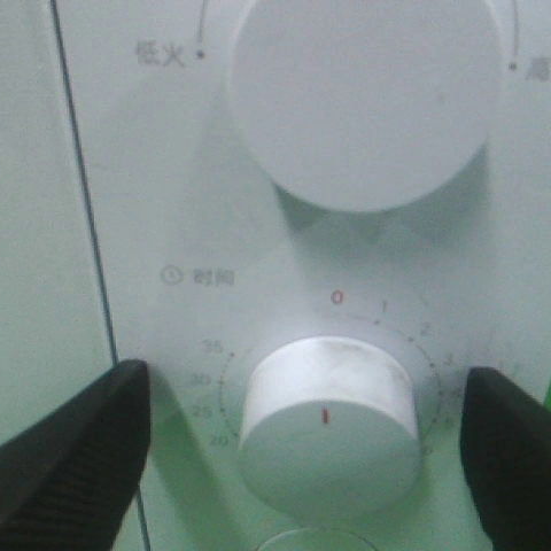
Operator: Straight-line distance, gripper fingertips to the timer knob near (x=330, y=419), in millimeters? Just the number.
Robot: 15
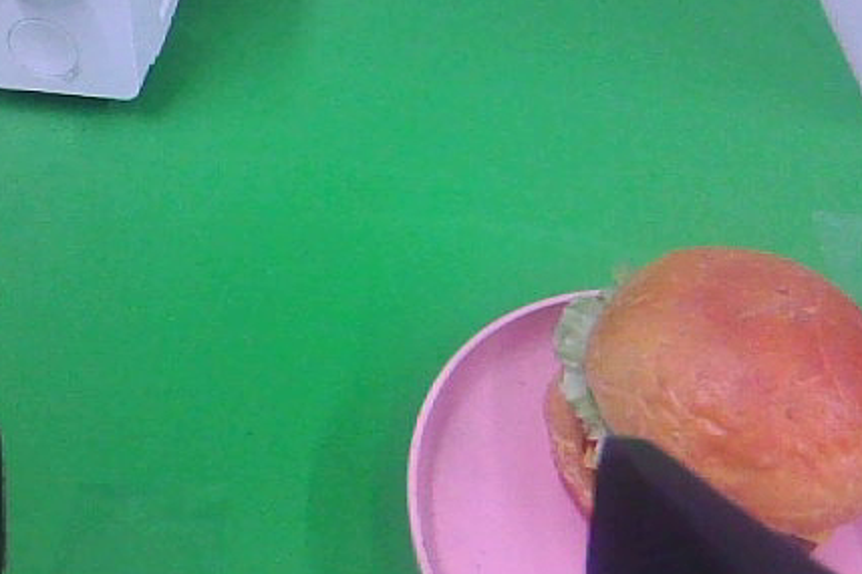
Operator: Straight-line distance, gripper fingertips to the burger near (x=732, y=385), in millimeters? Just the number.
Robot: 224
